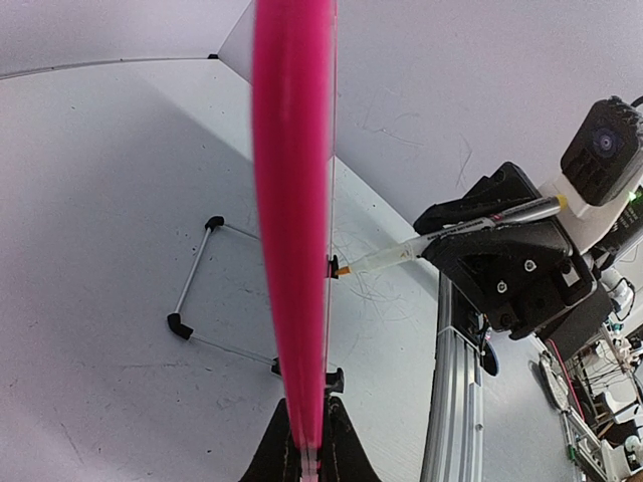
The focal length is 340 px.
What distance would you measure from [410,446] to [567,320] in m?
1.17

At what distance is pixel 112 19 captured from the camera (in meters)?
0.41

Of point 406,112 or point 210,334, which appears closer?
point 210,334

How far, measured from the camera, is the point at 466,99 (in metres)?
0.63

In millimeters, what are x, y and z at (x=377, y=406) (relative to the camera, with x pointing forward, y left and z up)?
(344, -72, -190)

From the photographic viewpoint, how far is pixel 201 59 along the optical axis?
2.189 feet

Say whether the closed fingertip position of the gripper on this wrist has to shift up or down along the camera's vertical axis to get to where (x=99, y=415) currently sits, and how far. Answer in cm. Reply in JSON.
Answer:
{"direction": "down", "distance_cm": 7.3}

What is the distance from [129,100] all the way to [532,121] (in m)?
0.75

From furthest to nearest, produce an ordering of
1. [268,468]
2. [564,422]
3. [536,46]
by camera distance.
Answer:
[564,422], [536,46], [268,468]

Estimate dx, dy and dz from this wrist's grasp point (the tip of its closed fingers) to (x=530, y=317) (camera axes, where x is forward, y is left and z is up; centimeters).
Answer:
(7.9, -13.0, 0.2)

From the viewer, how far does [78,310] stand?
220mm

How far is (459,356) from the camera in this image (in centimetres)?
49.7

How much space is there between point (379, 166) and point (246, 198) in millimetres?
400

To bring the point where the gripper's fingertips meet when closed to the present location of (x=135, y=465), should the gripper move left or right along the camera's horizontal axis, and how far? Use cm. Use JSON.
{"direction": "left", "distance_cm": 12.1}

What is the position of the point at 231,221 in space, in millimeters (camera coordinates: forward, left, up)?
(404, 98, 16)

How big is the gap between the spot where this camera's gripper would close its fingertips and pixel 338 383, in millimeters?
205

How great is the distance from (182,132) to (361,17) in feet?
1.53

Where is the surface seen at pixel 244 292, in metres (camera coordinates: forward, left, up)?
(0.344, 0.070, -0.060)

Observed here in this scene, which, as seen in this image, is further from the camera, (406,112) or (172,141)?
(406,112)

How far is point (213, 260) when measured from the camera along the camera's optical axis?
0.34 meters

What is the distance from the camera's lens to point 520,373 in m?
0.63

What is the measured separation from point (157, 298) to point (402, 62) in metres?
0.65

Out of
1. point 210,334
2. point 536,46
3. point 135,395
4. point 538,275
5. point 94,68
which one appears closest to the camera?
point 538,275

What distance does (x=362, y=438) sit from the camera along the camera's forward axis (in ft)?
0.99

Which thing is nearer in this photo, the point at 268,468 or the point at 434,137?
the point at 268,468

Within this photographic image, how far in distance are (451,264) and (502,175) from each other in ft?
0.28

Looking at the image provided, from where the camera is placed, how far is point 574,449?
1.781ft
